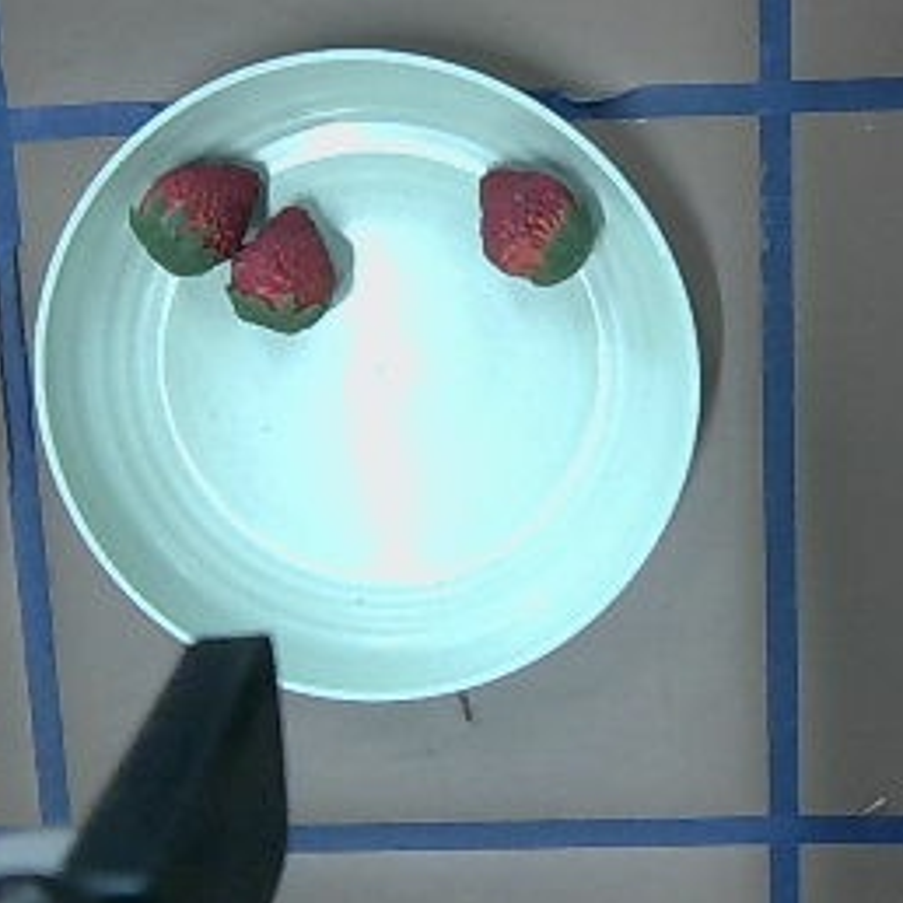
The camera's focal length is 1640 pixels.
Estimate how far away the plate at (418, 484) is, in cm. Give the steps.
Actual span: about 19.8 cm
Edges: (63, 233), (672, 510)
Span in pixels = sqrt((672 - 63)^2 + (510 - 233)^2) = 669 px
Depth = focal length * actual span / span in pixels = 1640 * 19.8 / 669 = 48.5 cm
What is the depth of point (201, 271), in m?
0.480
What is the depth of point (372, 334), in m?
0.504
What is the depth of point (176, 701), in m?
0.129
